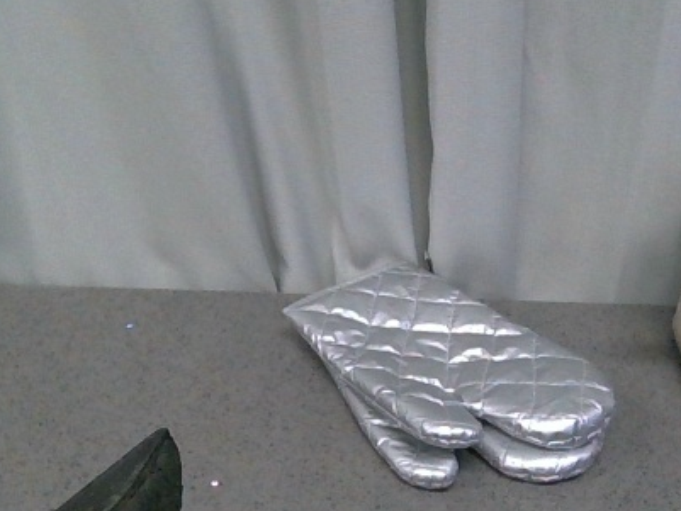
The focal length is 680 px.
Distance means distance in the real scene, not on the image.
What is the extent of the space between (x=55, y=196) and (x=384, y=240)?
0.316 meters

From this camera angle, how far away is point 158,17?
0.583 meters

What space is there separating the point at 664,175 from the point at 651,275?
0.347 feet

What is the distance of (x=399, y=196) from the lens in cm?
63.3

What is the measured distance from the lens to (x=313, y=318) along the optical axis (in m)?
0.588

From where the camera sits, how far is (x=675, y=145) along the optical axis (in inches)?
22.97

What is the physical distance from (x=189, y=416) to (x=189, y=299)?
180 mm

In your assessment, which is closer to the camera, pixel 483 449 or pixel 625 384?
pixel 483 449

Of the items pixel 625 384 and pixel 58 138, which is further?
pixel 58 138

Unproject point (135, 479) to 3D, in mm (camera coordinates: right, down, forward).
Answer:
(-25, 28, 84)

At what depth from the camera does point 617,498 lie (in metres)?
0.444

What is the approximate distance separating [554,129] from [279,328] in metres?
0.308

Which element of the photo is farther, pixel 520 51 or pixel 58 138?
pixel 58 138

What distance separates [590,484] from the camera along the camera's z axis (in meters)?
0.457

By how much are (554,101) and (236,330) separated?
0.351 meters

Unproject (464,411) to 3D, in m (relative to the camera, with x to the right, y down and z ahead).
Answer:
(0.088, 0.110, 0.466)

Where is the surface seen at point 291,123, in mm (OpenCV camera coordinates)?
(-43, -116, 620)

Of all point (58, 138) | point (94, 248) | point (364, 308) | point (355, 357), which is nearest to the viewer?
point (355, 357)

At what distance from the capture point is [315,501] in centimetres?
45.0

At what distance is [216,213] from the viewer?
662 mm

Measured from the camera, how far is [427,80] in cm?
59.6

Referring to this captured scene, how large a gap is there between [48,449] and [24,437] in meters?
0.026

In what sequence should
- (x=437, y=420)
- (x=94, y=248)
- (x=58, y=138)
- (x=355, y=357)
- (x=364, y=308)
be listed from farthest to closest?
(x=94, y=248), (x=58, y=138), (x=364, y=308), (x=355, y=357), (x=437, y=420)
